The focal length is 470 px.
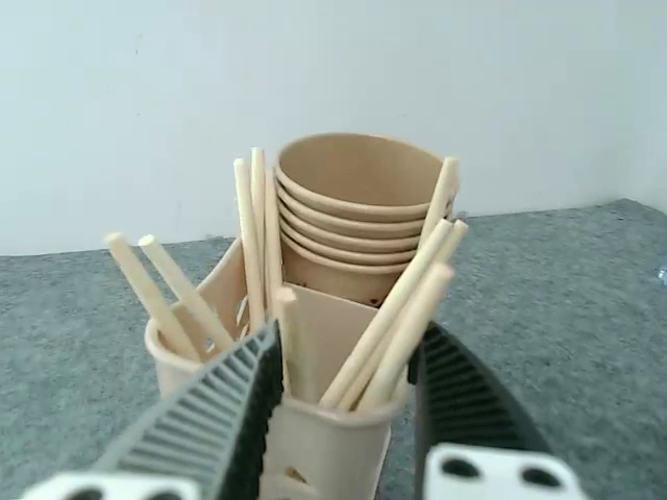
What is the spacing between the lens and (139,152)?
45.2 centimetres

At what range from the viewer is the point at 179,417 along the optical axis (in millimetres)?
91

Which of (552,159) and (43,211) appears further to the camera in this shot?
(552,159)

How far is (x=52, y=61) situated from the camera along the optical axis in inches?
15.41

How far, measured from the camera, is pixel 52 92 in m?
0.405

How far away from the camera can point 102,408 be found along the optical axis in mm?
318

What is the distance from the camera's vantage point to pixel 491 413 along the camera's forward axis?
9.0 centimetres

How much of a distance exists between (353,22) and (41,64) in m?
0.272

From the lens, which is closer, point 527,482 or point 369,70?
point 527,482

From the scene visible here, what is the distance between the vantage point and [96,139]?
43.6 cm

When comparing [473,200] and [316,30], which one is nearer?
[316,30]

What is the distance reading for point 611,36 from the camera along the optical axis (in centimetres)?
53.5

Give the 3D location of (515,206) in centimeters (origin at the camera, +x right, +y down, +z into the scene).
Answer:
(25.5, -6.0, 64.9)

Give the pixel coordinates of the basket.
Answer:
[323, 458]

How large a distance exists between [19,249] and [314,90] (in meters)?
0.335

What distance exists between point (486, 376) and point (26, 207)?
0.480 m

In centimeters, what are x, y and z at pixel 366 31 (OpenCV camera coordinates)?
(3.5, -20.7, 44.7)

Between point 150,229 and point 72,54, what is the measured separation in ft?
0.599
